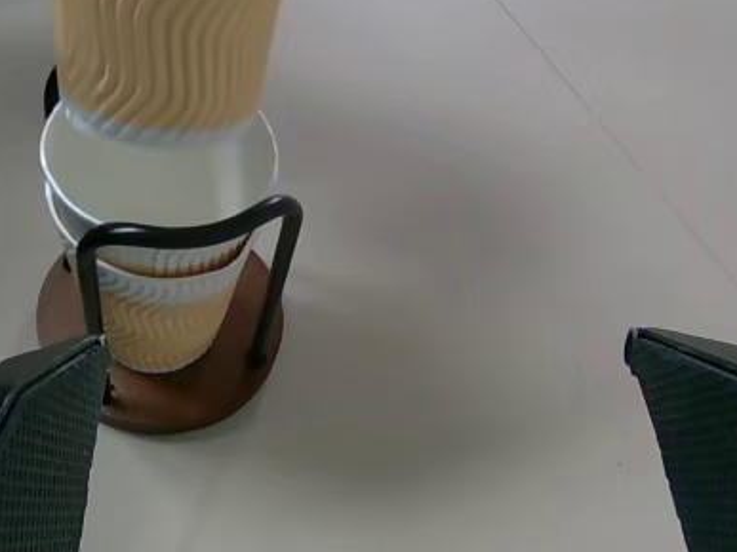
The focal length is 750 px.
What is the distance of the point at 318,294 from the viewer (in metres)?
0.35

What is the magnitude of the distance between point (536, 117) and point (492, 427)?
203mm

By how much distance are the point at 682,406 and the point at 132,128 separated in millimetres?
146

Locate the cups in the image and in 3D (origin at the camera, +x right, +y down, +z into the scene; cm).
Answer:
(168,328), at (-6.9, 1.8, 25.3)

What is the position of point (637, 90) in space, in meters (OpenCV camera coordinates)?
(0.168, -0.117, 0.491)

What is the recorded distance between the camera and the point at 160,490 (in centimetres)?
28.2

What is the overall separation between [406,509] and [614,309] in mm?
158

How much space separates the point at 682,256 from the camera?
42.6 cm

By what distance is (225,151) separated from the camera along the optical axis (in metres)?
0.21

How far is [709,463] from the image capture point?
9.0 cm

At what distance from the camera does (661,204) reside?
0.44 meters

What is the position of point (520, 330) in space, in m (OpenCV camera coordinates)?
(0.072, 0.026, 0.368)

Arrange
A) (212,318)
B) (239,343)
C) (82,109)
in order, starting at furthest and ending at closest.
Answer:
(239,343) > (212,318) > (82,109)

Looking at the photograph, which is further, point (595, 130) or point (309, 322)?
point (595, 130)

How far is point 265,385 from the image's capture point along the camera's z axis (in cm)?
31.6

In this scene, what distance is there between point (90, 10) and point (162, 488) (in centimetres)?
18.5

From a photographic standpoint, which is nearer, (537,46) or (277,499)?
(277,499)

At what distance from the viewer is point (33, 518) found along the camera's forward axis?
73 mm
